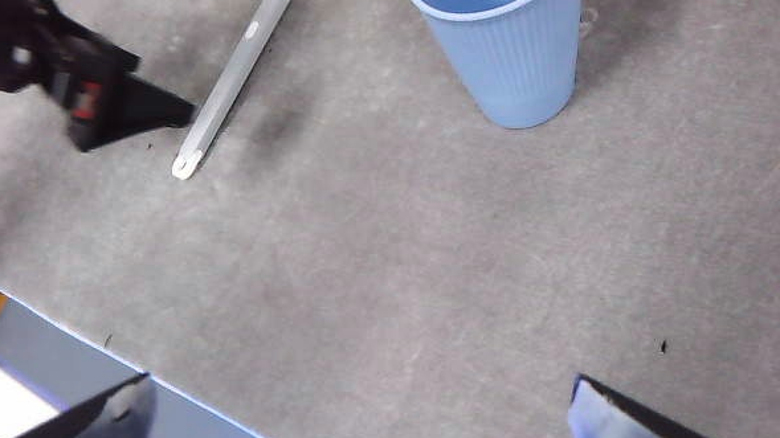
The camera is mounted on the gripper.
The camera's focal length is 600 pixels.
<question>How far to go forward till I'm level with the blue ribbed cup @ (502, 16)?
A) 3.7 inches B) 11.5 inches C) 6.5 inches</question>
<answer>C) 6.5 inches</answer>
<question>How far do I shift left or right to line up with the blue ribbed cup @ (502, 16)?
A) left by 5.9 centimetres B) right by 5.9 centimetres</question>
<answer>B) right by 5.9 centimetres</answer>
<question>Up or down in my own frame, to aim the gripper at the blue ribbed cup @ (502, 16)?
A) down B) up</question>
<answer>B) up</answer>
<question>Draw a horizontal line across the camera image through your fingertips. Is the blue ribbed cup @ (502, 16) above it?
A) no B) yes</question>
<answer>B) yes</answer>
